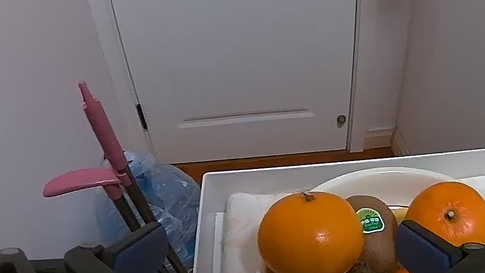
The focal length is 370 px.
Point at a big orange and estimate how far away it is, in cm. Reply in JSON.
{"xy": [309, 232], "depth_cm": 18.5}
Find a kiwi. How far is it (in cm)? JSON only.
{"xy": [377, 219], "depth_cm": 22.9}
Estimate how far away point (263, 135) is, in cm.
133.3
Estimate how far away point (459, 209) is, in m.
0.195
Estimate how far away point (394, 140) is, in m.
1.369
